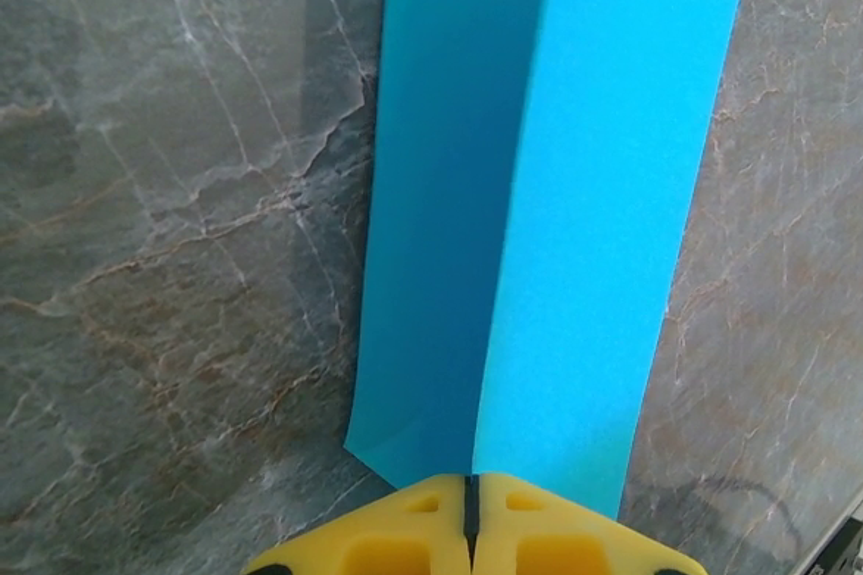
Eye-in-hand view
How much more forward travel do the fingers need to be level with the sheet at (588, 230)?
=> about 1.9cm
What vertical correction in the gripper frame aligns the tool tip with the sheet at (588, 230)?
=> 4.0cm up
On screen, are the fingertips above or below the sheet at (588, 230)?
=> below
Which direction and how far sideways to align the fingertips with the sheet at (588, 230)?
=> 1.9cm to the right
